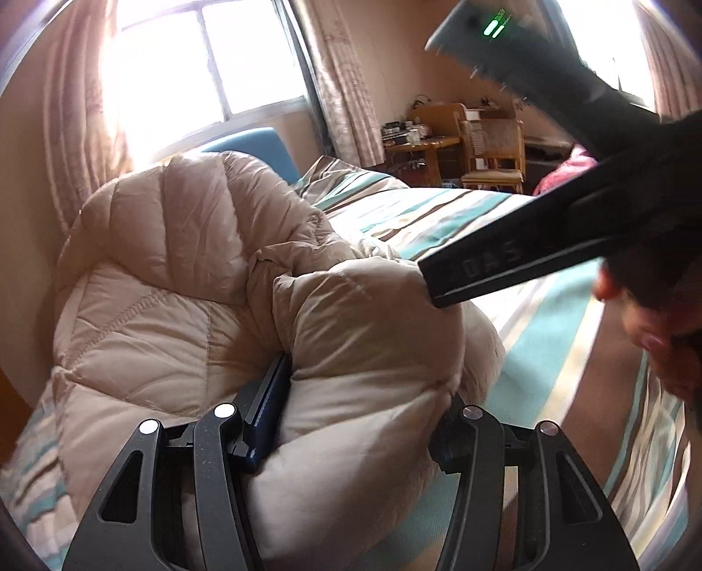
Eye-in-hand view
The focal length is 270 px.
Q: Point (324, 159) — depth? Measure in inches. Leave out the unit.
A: 39.8
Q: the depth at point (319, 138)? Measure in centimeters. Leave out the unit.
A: 138.6
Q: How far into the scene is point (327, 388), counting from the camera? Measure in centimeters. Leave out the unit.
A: 9.2
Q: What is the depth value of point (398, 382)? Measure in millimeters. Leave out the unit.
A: 86
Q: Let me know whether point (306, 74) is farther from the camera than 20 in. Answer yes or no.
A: yes
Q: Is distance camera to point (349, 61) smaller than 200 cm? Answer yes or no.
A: yes
